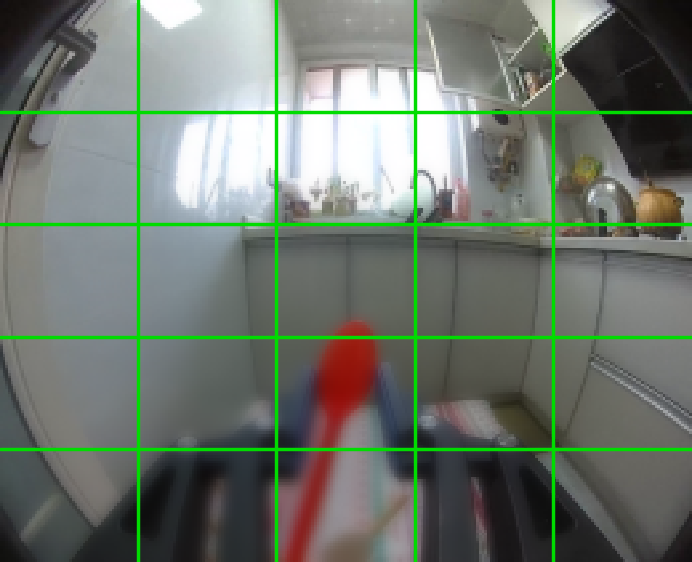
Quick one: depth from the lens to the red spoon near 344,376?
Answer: Roughly 11.8 cm.
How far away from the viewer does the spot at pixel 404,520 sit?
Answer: The camera is 29.1 cm from the spot at pixel 404,520.
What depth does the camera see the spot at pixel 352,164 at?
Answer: Depth: 155.4 cm.
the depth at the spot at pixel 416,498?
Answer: 33.5 cm or so.
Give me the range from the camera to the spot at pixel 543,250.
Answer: Roughly 87.9 cm from the viewpoint.
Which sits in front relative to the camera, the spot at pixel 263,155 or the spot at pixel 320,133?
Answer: The spot at pixel 263,155, by the look of it.
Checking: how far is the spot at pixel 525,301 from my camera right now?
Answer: Its depth is about 95.0 cm.
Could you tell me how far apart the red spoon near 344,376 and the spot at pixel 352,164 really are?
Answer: Somewhere around 171.0 cm.
